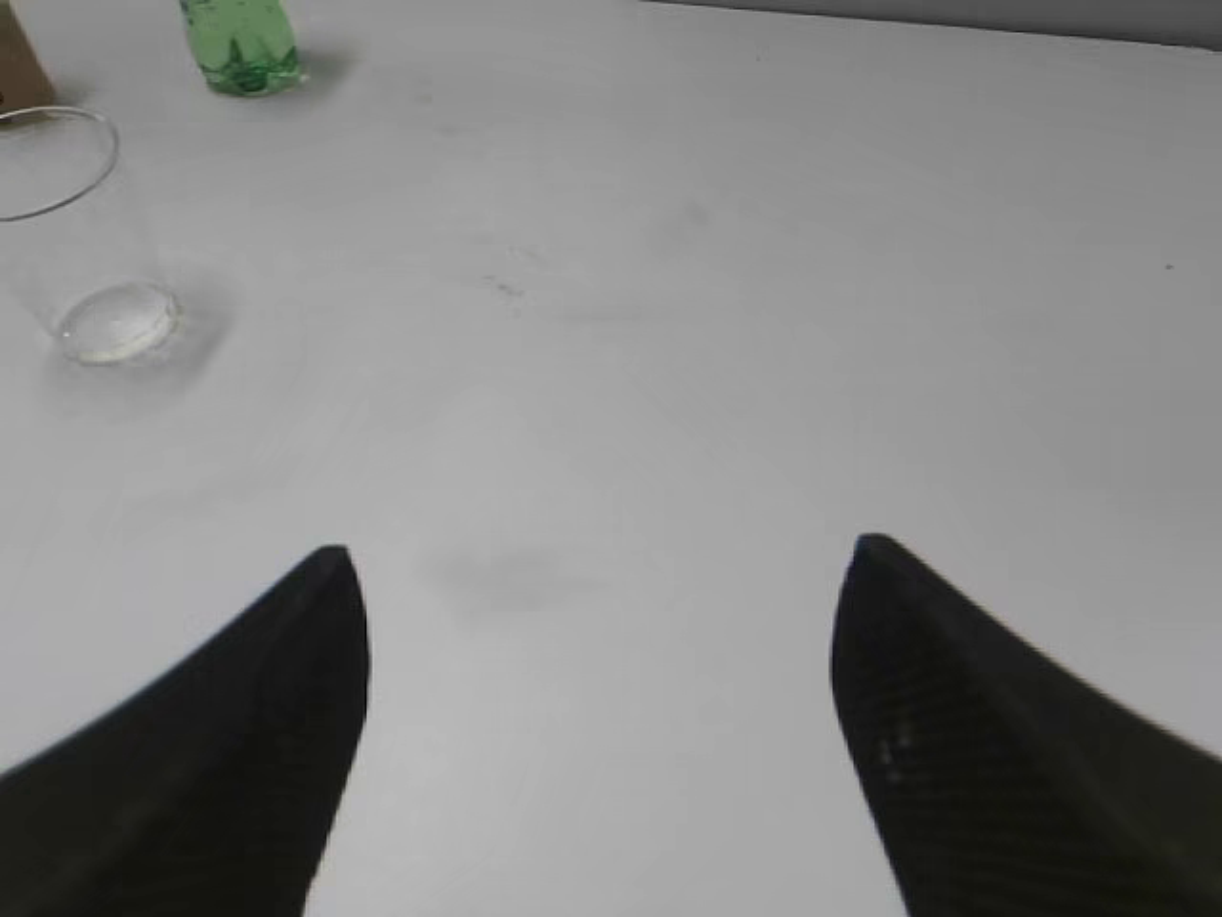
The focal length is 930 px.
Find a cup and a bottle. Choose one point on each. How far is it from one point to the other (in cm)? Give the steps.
Cup: at (79, 258), depth ≈ 38.9 cm
Bottle: at (243, 46), depth ≈ 55.4 cm
Offset in the image plane ≈ 15.3 cm
Depth offset = 55.4 - 38.9 = 16.5 cm
Straight-line distance = √(offset in the image plane² + depth offset²) = √(15.3² + 16.5²) = 22.5 cm
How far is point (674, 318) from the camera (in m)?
0.449
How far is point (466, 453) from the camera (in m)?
0.398
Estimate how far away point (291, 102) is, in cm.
56.9
